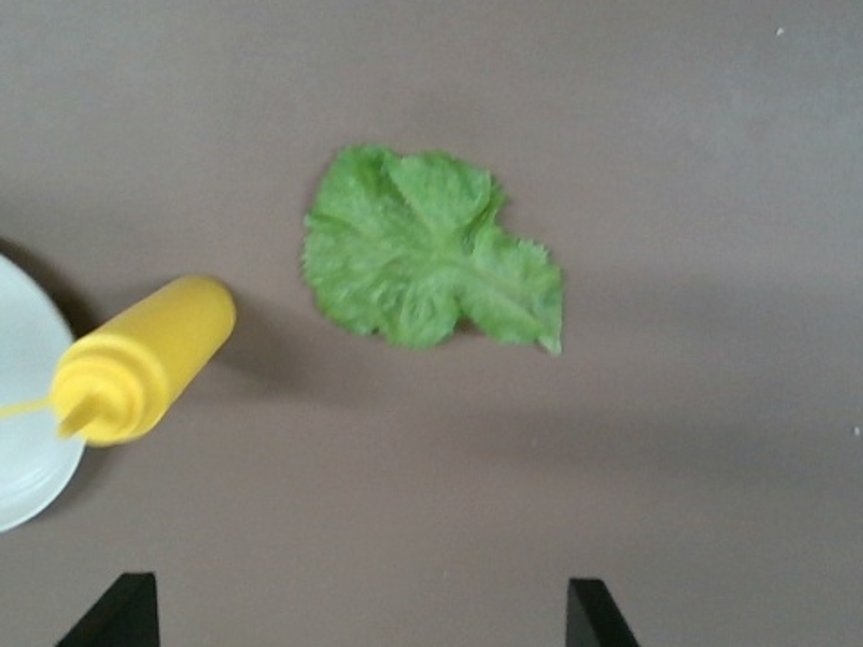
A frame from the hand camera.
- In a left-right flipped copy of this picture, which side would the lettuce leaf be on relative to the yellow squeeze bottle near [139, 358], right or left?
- Left.
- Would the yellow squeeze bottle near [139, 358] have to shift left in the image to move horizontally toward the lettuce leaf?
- No.
